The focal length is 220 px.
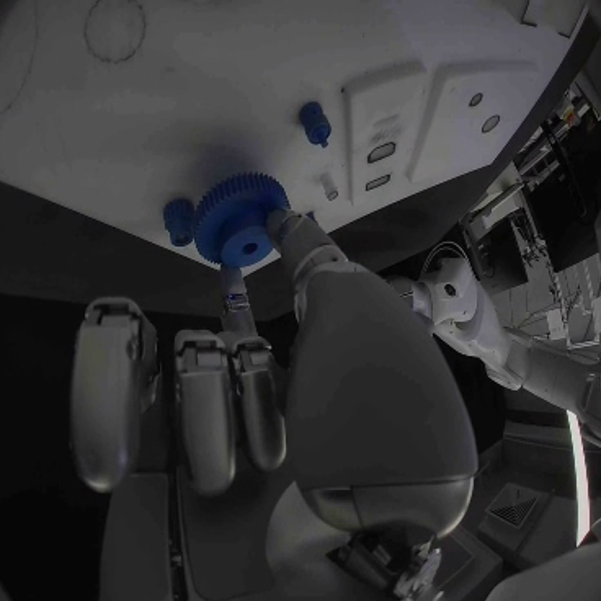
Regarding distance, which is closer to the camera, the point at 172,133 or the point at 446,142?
the point at 172,133

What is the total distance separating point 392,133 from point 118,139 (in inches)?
6.56

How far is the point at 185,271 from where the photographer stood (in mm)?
221

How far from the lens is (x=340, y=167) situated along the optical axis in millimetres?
163

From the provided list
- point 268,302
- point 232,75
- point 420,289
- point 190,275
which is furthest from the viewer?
point 268,302

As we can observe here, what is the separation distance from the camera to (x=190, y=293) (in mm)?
273

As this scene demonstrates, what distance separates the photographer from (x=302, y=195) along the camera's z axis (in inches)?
7.16

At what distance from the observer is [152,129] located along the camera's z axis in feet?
0.26

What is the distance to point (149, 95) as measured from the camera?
6.4 centimetres

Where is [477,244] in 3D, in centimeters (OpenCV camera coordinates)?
(125.3, -32.5, 124.6)

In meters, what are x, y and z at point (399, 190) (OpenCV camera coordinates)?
(0.112, -0.100, 0.223)

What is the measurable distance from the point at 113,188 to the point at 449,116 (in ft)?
0.76

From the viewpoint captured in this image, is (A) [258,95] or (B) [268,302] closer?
(A) [258,95]

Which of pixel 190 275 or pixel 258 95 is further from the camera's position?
pixel 190 275

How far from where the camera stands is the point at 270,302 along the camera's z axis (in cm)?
48.2

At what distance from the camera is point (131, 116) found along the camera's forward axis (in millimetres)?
67

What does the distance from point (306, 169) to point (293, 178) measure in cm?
1.2

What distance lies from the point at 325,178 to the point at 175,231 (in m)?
0.12

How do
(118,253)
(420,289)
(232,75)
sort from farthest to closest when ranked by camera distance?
1. (420,289)
2. (118,253)
3. (232,75)

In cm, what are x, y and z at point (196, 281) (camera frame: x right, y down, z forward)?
(-12.9, -1.9, 25.3)

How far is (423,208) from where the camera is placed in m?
0.31

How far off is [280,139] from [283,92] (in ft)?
0.10

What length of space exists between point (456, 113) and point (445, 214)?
30.0 cm
